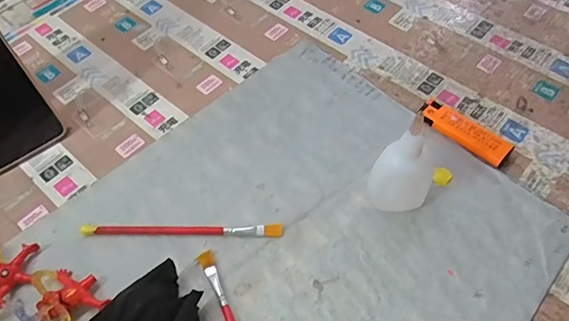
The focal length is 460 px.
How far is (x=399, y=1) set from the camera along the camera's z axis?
0.498 metres

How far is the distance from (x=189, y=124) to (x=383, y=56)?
201mm

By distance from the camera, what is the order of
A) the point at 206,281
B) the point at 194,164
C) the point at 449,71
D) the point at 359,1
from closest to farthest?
the point at 206,281
the point at 194,164
the point at 449,71
the point at 359,1

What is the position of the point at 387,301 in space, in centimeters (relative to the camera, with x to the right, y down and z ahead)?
(7.2, 9.8, 32.0)

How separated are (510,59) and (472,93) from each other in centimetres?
6.1

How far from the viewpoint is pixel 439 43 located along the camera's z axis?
460mm

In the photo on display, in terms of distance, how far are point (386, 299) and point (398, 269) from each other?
2.5cm

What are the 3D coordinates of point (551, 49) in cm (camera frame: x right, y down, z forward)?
(25.8, -10.7, 44.4)

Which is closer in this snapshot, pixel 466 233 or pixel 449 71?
pixel 466 233

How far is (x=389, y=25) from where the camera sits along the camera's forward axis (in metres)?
0.478

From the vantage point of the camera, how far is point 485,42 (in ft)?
1.502

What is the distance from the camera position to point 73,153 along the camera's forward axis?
0.404 metres

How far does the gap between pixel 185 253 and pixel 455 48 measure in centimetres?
32.2

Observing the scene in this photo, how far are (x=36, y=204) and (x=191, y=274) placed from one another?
0.149m

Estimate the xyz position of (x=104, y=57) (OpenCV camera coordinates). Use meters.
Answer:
(-0.184, -0.106, 0.468)

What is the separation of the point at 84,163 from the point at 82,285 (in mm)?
118

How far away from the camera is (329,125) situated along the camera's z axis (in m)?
0.411

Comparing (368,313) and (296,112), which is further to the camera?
(296,112)

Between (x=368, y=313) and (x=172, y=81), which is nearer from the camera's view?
(x=368, y=313)

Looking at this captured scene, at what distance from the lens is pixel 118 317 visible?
0.977 feet

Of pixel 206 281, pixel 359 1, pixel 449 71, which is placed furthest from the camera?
pixel 359 1

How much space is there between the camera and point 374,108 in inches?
16.46

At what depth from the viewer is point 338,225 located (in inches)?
13.93
